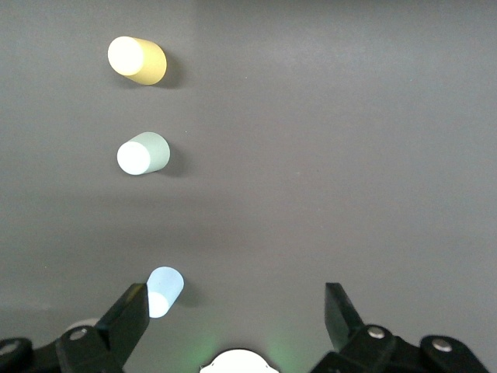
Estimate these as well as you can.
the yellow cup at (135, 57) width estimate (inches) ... 4
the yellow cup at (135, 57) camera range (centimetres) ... 46
